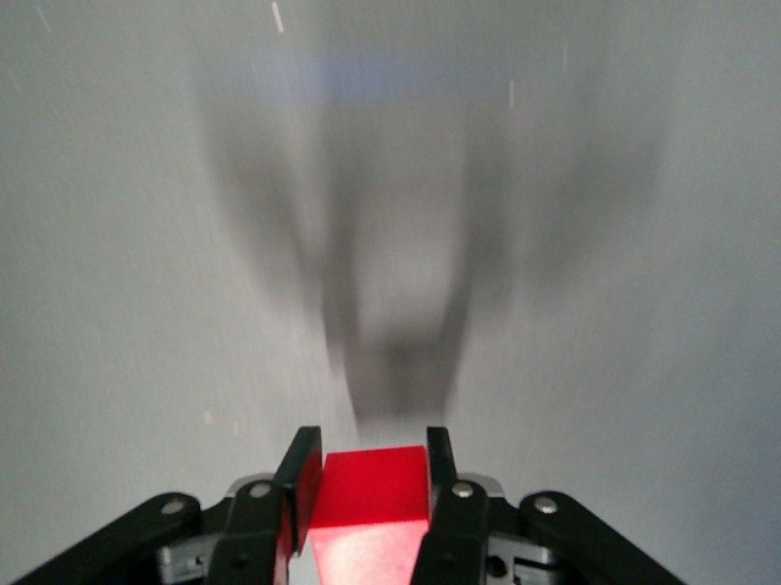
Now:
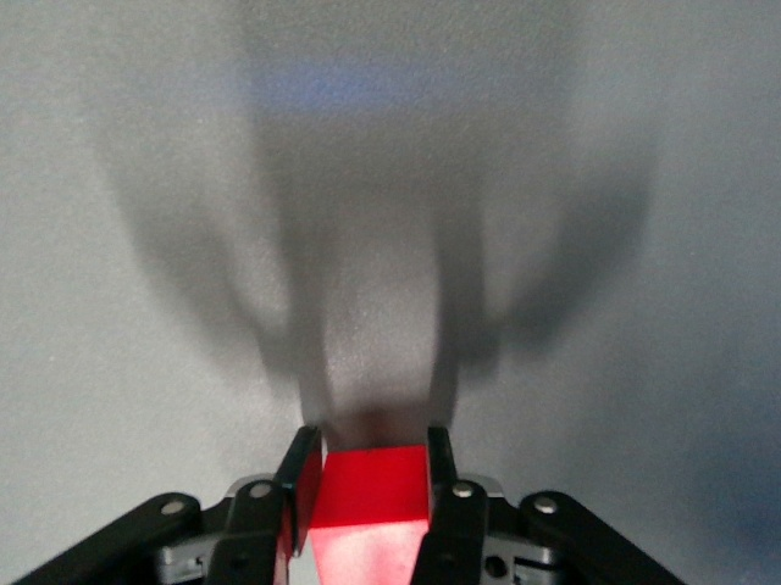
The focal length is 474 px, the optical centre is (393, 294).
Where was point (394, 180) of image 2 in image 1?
[571, 398]
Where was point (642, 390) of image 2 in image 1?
[715, 530]
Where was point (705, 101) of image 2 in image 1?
out of view
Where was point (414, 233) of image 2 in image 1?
[576, 426]
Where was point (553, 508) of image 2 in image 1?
on the gripper
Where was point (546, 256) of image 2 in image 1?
[660, 444]
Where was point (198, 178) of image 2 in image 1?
[448, 390]
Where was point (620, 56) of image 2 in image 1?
[730, 339]
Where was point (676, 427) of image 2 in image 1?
[739, 558]
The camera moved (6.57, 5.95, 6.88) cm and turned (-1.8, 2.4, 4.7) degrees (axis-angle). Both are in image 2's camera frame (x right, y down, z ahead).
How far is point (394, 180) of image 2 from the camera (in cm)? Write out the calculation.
In image 1: (571, 398)
Lens distortion: small
With the camera's turn undone = (571, 398) rotated by (1.8, -2.4, -4.7) degrees = (555, 367)
Shift in y = 367 − 180 = 187 px
Pixels from centre = 367 − 294 = 73 px
Depth = (focal length × move down − pixels from centre × move ahead) / shift = (474 × 5.95 − 73 × 6.88) / 187 = (2820.3 − 502.24) / 187 = 2318.06 / 187 = 12.4 cm
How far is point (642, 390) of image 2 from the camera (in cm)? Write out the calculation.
In image 1: (715, 530)
Lens distortion: small
With the camera's turn undone = (715, 530) rotated by (1.8, -2.4, -4.7) degrees = (699, 481)
Shift in y = 481 − 390 = 91 px
Pixels from centre = 481 − 294 = 187 px
Depth = (focal length × move down − pixels from centre × move ahead) / shift = (474 × 5.95 − 187 × 6.88) / 91 = (2820.3 − 1286.56) / 91 = 1533.74 / 91 = 16.9 cm
